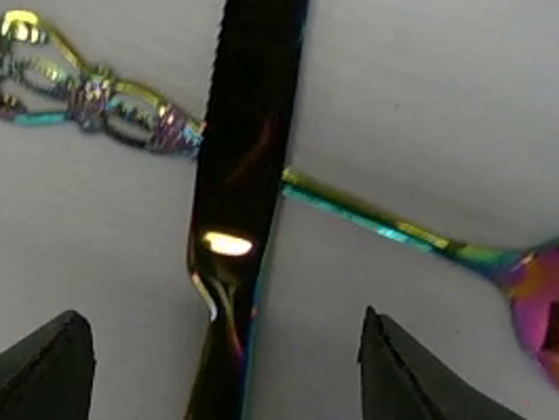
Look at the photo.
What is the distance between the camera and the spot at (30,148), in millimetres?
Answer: Approx. 198 mm
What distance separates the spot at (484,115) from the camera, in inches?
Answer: Approx. 7.2 in
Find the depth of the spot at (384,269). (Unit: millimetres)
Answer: Approx. 195 mm
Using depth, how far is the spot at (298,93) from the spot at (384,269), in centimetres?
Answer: Approx. 4.6 cm
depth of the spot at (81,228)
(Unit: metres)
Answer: Approx. 0.202 m
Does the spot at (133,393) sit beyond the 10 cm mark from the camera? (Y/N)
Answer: Y
